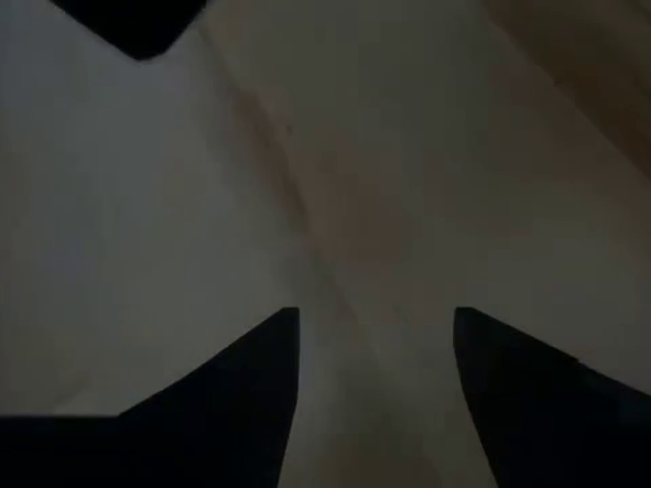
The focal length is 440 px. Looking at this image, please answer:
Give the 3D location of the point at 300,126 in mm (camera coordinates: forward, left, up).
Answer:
(181, 10, 48)

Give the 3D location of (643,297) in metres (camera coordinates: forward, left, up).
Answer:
(0.131, -0.098, -0.016)

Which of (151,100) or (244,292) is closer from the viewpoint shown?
(244,292)

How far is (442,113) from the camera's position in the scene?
6.74 inches

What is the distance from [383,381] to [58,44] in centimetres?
23.4

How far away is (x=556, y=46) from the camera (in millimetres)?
175

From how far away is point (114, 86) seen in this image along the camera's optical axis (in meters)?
0.211

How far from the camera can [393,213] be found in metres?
0.158

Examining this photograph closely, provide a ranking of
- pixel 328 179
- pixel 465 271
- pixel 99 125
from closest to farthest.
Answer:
pixel 465 271 < pixel 328 179 < pixel 99 125

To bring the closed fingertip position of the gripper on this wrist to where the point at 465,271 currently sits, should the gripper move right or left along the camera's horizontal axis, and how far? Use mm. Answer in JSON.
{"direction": "right", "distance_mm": 32}

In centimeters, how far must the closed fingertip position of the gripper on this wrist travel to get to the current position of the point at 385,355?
3.4

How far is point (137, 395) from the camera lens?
148 millimetres

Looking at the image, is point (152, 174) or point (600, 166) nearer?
point (600, 166)

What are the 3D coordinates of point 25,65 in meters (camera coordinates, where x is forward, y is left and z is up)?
(0.230, 0.154, 0.091)

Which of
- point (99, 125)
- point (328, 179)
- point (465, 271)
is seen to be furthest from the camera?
point (99, 125)

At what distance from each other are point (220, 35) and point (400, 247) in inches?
5.49

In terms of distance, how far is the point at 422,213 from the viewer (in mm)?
156

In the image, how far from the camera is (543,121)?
162 mm

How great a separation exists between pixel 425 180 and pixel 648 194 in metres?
0.074

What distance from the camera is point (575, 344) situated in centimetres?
12.9

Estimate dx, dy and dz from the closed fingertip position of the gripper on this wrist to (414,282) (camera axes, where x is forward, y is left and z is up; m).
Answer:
(0.038, -0.015, 0.006)

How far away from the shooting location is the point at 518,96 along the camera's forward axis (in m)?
0.168

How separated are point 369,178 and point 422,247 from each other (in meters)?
0.034

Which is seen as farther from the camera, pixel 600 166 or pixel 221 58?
pixel 221 58

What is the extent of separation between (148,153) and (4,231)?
67 millimetres

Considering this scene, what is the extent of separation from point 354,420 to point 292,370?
0.171 ft

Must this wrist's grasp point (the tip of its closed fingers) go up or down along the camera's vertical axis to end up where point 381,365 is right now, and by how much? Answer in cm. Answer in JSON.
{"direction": "down", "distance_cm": 1.9}
